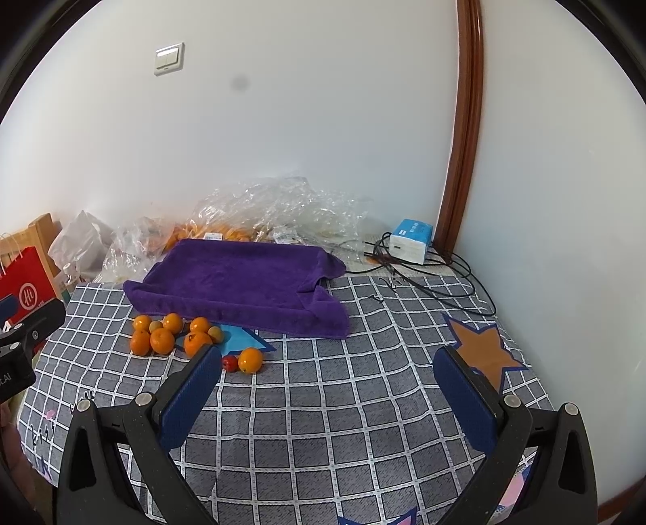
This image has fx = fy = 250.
### distance from camera to pixel 181,398 (cm)?
6.7 cm.

### Report the depth value at pixel 460,135. Report lengths in cm.
52.6 cm.

### Depth estimate for pixel 468,149, please. Report lengths in cm.
53.4 cm.

### Determine whether pixel 512,349 is positioned farther from the camera than pixel 396,206.
Nope.

### dist pixel 468,149 to pixel 181,398 (cm)?
74.0 cm.

### Work out how far pixel 310,276 is from the camera's viewpoint. Report lengths in cm.
46.4 cm.

### I want to know how far pixel 131,169 is from the camera. Report lengths in cm.
50.7 cm.

